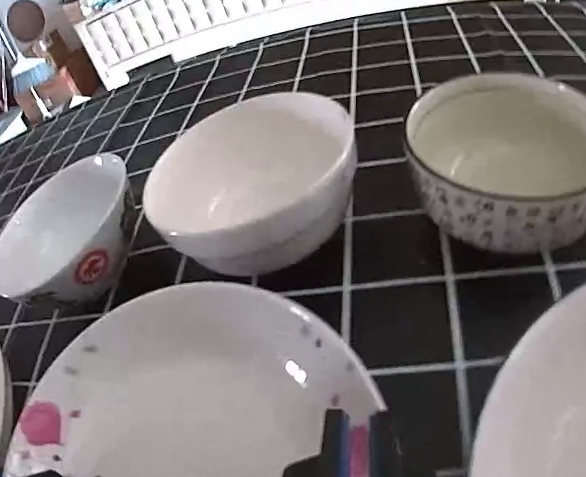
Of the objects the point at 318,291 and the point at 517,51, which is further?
the point at 517,51

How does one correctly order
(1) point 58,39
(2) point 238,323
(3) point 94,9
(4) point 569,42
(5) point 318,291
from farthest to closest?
(1) point 58,39, (3) point 94,9, (4) point 569,42, (5) point 318,291, (2) point 238,323

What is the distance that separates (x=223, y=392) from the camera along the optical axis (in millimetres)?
190

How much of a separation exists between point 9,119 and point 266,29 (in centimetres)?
103.5

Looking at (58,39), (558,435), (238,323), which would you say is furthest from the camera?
(58,39)

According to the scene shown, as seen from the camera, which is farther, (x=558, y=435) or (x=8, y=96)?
(x=8, y=96)

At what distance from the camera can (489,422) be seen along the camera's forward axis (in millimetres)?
127

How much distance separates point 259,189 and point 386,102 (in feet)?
0.41

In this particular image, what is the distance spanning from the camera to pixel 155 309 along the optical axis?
0.665 feet

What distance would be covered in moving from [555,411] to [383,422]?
8.2cm

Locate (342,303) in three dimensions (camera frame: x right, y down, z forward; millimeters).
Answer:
(23, 31, 212)

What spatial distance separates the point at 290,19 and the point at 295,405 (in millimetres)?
1550

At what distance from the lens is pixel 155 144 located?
1.247 feet

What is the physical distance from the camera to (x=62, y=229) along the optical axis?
291 mm

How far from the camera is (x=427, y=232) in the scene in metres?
0.23

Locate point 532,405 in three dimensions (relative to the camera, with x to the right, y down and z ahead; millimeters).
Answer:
(83, 57, 135)

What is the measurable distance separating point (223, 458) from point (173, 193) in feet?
0.46

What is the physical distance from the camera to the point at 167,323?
0.20 metres

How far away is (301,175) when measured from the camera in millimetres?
249

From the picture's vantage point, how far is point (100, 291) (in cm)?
25.8

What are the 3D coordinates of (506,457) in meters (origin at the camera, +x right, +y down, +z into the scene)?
(0.070, 0.071, 0.125)

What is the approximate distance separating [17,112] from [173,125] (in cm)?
153.3

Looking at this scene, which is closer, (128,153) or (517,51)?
(517,51)
